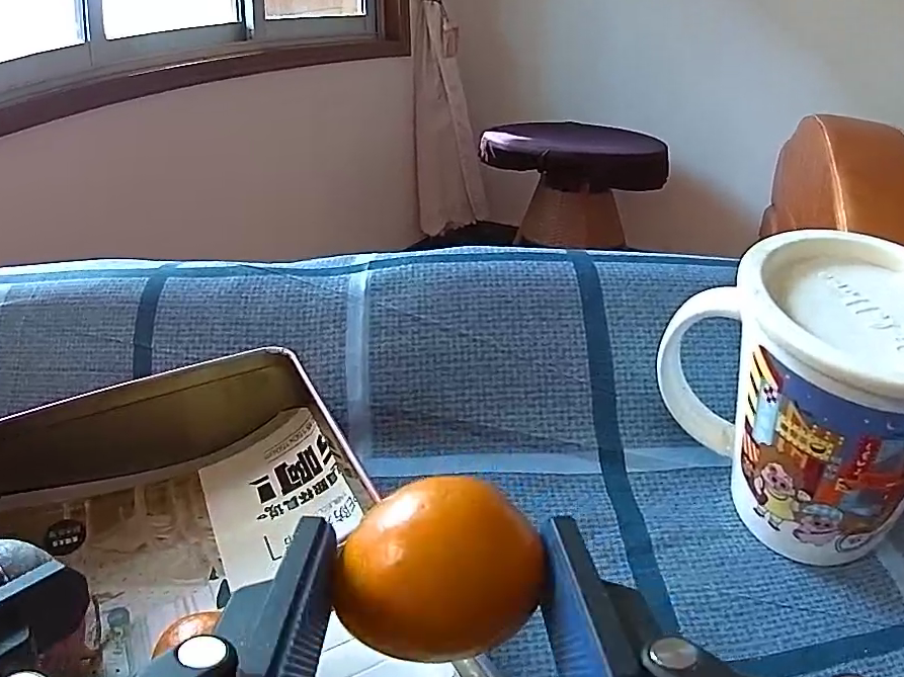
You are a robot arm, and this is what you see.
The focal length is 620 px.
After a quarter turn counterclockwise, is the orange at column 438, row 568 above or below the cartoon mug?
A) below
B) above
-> A)
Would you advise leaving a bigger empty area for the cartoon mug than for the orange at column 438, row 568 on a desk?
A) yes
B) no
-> A)
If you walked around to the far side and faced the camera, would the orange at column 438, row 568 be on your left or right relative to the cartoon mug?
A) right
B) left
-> A)
